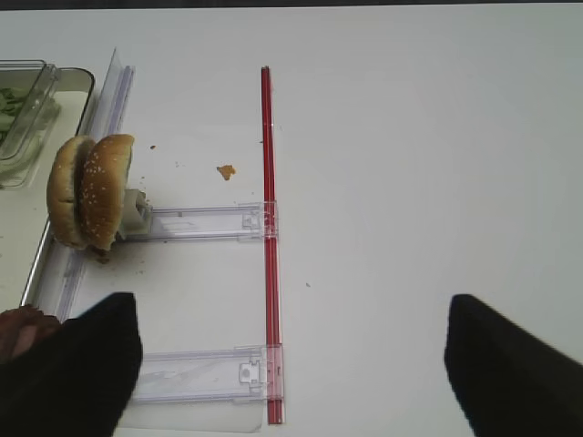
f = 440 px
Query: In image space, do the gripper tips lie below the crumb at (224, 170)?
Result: yes
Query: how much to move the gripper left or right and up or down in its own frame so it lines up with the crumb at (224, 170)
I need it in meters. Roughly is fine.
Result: 0.07 m left, 0.06 m down
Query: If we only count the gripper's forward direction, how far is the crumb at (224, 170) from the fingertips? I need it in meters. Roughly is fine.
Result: 0.33 m
